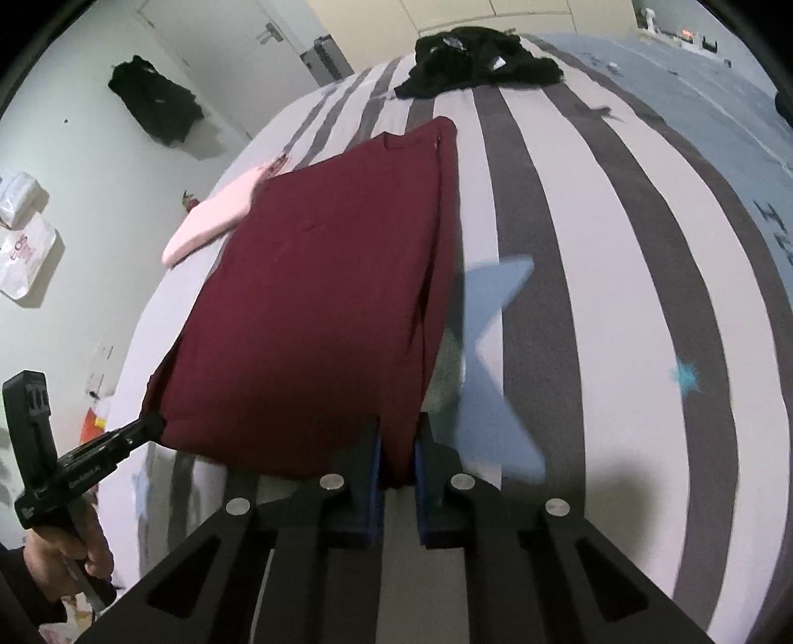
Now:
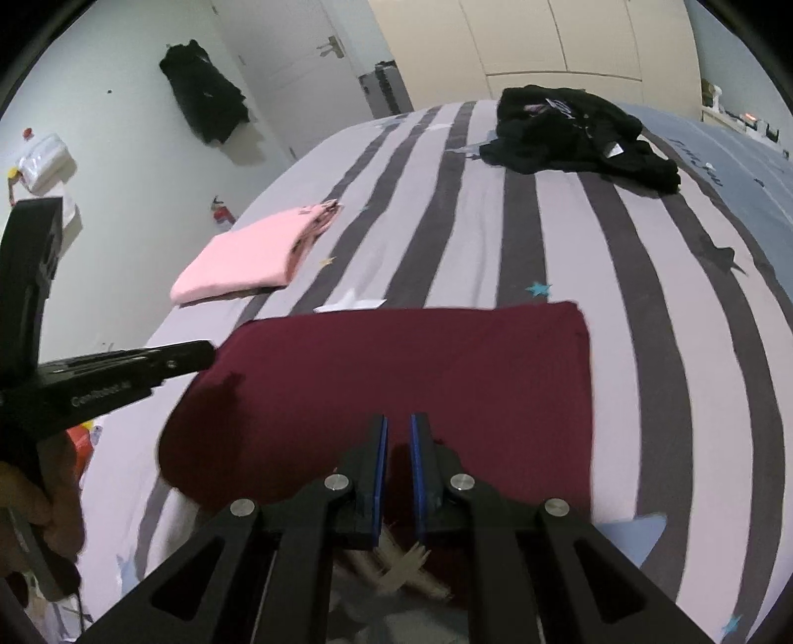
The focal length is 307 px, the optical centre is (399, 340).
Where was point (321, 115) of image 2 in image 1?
[271, 97]
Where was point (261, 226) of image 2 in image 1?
[229, 187]
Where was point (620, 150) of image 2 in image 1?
[503, 62]
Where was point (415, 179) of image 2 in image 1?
[344, 124]
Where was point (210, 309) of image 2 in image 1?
[196, 258]
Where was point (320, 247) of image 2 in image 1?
hidden
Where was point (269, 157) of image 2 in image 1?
[229, 145]
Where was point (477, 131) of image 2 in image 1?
[398, 79]
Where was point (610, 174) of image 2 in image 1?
[497, 82]
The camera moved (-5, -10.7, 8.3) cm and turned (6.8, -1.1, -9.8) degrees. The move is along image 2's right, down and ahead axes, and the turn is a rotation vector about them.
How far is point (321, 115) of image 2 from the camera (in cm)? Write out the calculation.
Same point in image 1: (271, 97)
Lens distortion: too large to triangulate
Depth: about 167.1 cm
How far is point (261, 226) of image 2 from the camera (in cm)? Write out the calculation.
Same point in image 1: (229, 187)
Lens distortion: too large to triangulate
Depth: about 42.5 cm
